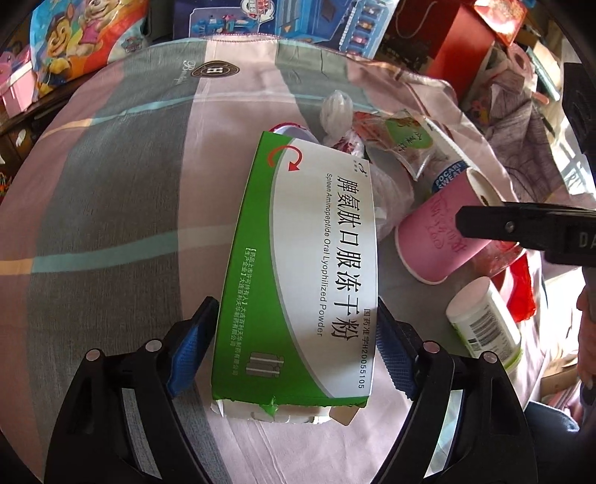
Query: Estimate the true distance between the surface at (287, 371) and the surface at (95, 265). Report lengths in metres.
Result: Around 0.15 m, point to point.
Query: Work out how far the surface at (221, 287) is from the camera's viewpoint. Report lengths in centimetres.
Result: Depth: 13 cm.
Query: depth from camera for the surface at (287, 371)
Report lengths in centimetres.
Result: Close to 8 cm.
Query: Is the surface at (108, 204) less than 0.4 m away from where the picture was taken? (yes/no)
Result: Yes
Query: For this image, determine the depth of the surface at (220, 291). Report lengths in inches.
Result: Estimated at 5 in.
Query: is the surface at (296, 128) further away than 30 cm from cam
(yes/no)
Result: No
